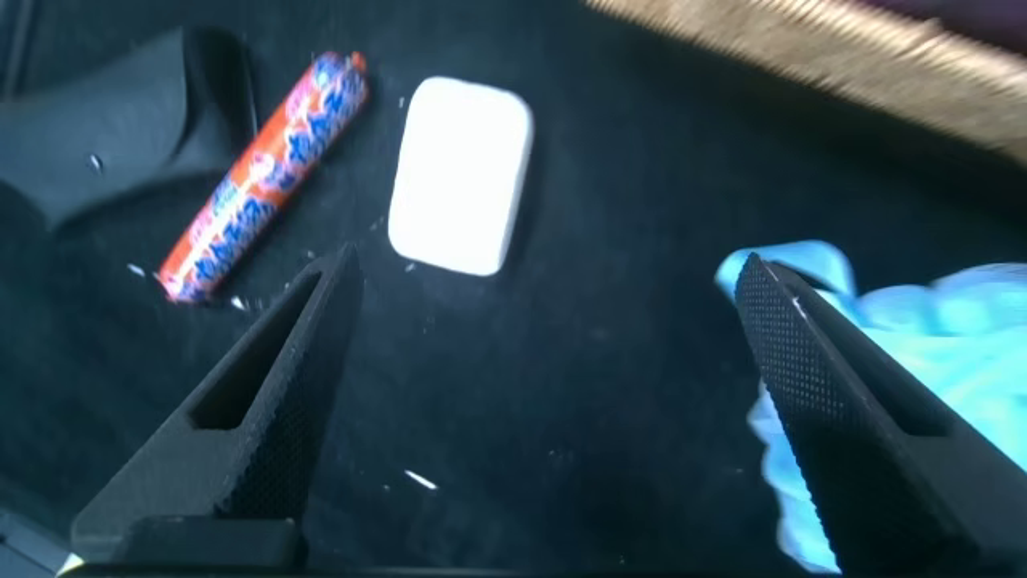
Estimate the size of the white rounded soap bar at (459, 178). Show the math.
Real span ≈ 8.6 cm
Opposite edges: (442, 266), (478, 85)
Span in the image = sqrt((478 - 442)^2 + (266 - 85)^2) = 185 px
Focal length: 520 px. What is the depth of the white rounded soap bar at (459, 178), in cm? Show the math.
Distance from the camera = focal length * real span / span in the image = 520 * 8.6 / 185 = 24.2 cm
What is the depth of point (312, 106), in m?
0.252
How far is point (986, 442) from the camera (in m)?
0.084
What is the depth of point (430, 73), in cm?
26.3
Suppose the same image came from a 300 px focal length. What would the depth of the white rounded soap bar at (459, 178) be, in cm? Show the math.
Distance from the camera = focal length * real span / span in the image = 300 * 8.6 / 185 = 13.9 cm
